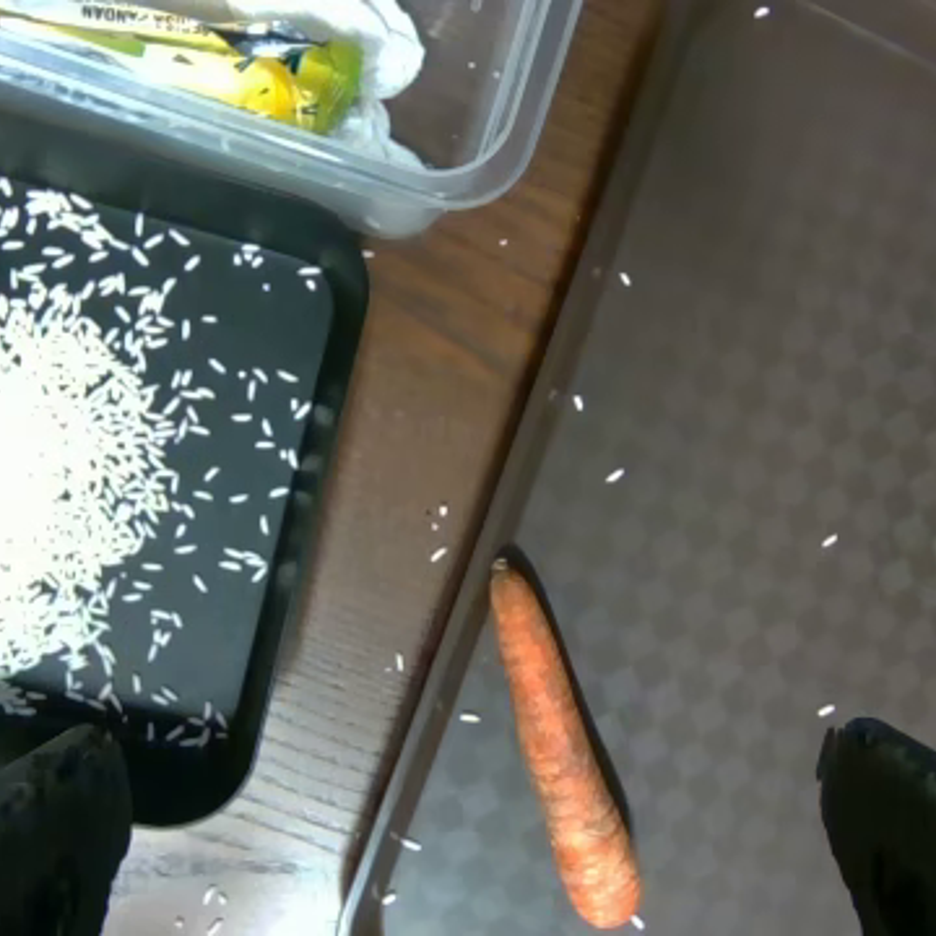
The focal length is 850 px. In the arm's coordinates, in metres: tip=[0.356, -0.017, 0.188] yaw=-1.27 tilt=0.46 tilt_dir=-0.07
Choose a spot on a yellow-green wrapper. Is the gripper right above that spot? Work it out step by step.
Yellow-green wrapper: at (274, 74)
Going straight down, the gripper lands at: (364, 549)
Error right in the picture ~ -0.031 m
Error up in the picture ~ 0.145 m
Picture right, in the arm's axes = (cos(yaw), sin(yaw)) = (cos(-1.27), sin(-1.27)) = (0.296, -0.955)
Picture up, in the arm's axes = (-sin(yaw), cos(yaw)) = (0.955, 0.296)
Move = error right * picture right + error up * picture up = -0.031 * (0.296, -0.955) + 0.145 * (0.955, 0.296) = (0.129, 0.073) m
New position = tip + move = (0.356, -0.017) + (0.129, 0.073) = (0.485, 0.056) m
Distance to move = sqrt(0.129**2 + 0.073**2) = 0.148 m
Lined up (within 0.02 m)? 0.148 >= 0.02, so no
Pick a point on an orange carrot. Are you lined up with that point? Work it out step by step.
Orange carrot: at (581, 809)
Going straight down, the gripper lands at: (364, 549)
Error right in the picture ~ 0.070 m
Error up in the picture ~ -0.085 m
Picture right, in the arm's axes = (cos(yaw), sin(yaw)) = (cos(-1.27), sin(-1.27)) = (0.296, -0.955)
Picture up, in the arm's axes = (-sin(yaw), cos(yaw)) = (0.955, 0.296)
Move = error right * picture right + error up * picture up = 0.070 * (0.296, -0.955) + (-0.085) * (0.955, 0.296) = (-0.060, -0.092) m
New position = tip + move = (0.356, -0.017) + (-0.060, -0.092) = (0.296, -0.109) m
Distance to move = sqrt((-0.060)**2 + (-0.092)**2) = 0.110 m
Lined up (within 0.02 m)? 0.110 >= 0.02, so no
